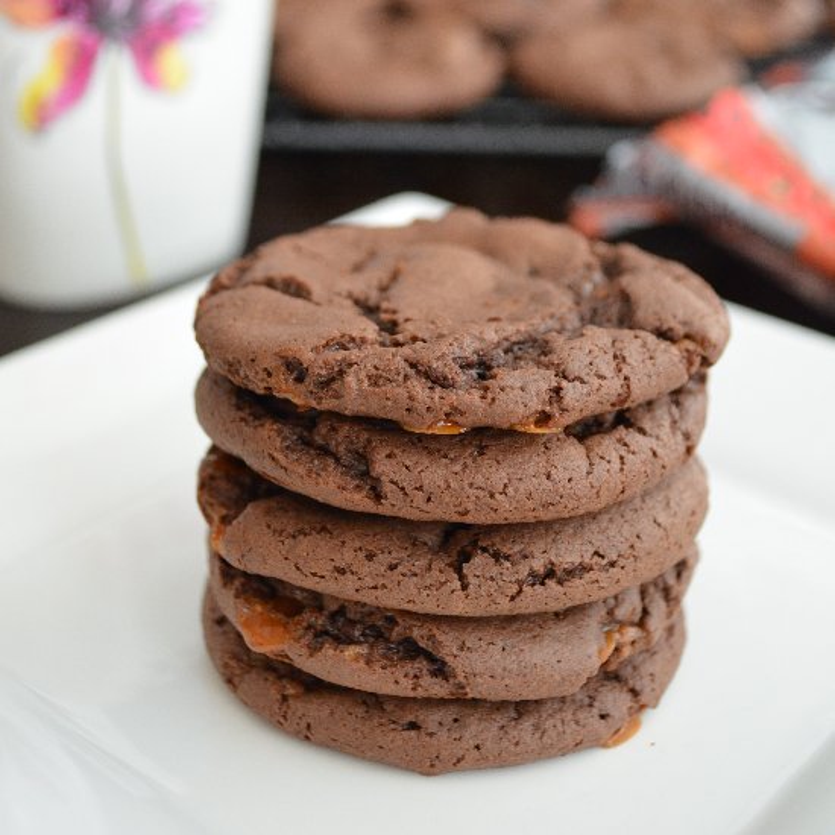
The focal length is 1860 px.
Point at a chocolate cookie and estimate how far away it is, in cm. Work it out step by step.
Location: (460, 322)
Endpoints: (196, 318), (724, 327)
Span in pixels = sqrt((724 - 196)^2 + (327 - 318)^2) = 528 px
Actual span: about 7.4 cm
Distance from the camera = focal length * actual span / span in pixels = 1860 * 7.4 / 528 = 26.1 cm
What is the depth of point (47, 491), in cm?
32.1
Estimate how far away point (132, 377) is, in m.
0.351
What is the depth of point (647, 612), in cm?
27.5
